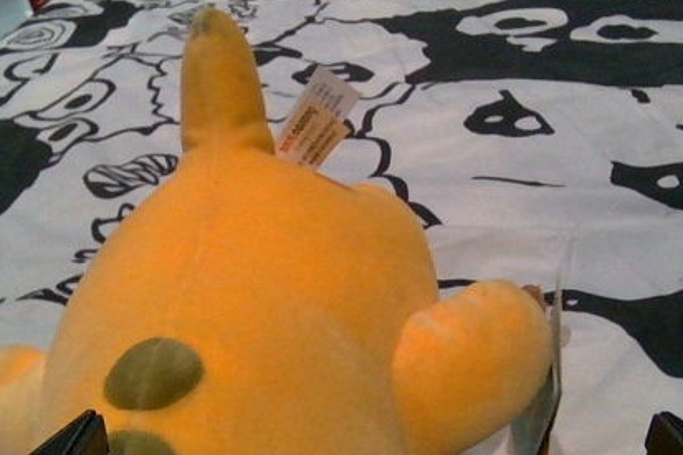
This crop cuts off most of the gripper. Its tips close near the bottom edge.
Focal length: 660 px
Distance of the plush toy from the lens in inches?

5.7

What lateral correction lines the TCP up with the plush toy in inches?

left: 0.7

